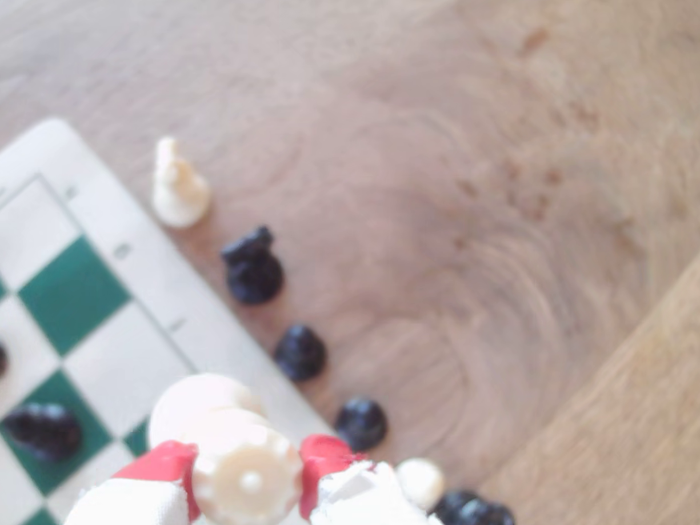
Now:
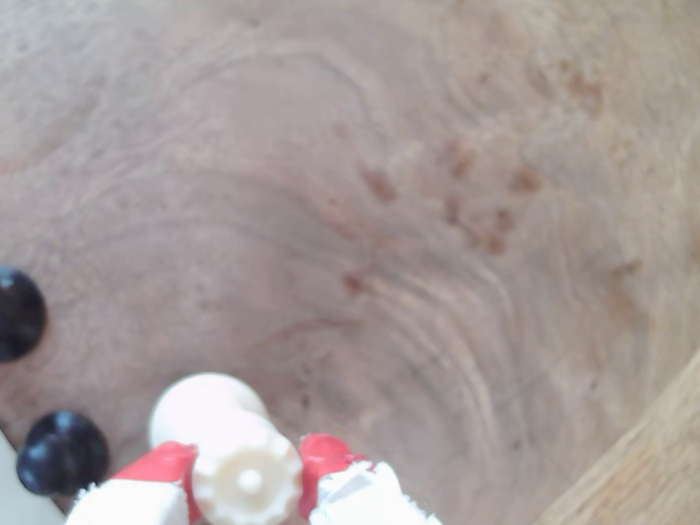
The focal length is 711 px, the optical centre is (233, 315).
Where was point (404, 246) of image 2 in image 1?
[486, 221]
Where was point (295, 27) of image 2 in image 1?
[407, 101]
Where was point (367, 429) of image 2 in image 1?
[476, 326]
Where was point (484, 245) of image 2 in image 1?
[532, 217]
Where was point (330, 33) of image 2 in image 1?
[427, 103]
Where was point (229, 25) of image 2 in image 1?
[369, 103]
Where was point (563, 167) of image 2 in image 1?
[576, 166]
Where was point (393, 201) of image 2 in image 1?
[476, 196]
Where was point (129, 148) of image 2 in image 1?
[323, 178]
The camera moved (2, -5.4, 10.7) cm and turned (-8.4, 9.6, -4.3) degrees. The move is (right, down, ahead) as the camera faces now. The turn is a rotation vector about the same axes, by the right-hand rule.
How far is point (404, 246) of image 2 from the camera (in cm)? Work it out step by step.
Match in image 1: (486, 221)
Lens distortion: too large to triangulate
Estimated depth: about 15.9 cm
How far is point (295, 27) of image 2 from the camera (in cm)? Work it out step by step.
Match in image 1: (407, 101)
Lens distortion: too large to triangulate
Estimated depth: about 16.3 cm
